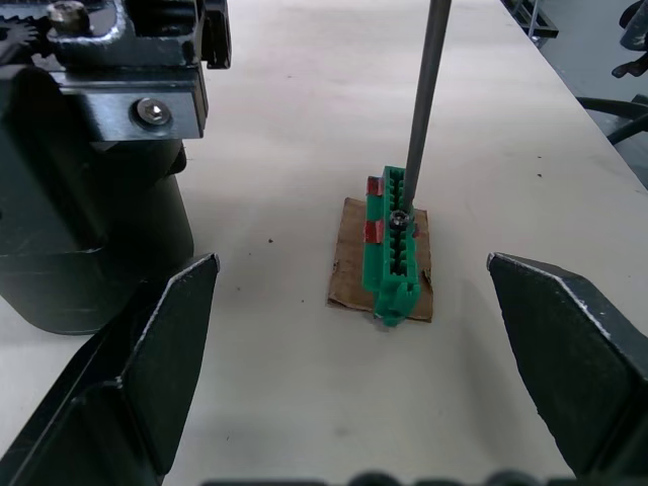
(1) Depth-wise, the surface at (395, 188) or the surface at (292, 403): which comes first?
Solution: surface at (292, 403)
(2) Need depth of the surface at (64, 270) from the camera. Report lengths in centimeters. Just the number.
Solution: 7.8
(3) Report the depth value at the surface at (601, 346). Report lengths in centimeters. Just the number.
Solution: 6.0
(4) So how far is the surface at (17, 409) from the surface at (395, 188), in centimeters? Just the number.
Solution: 10.7
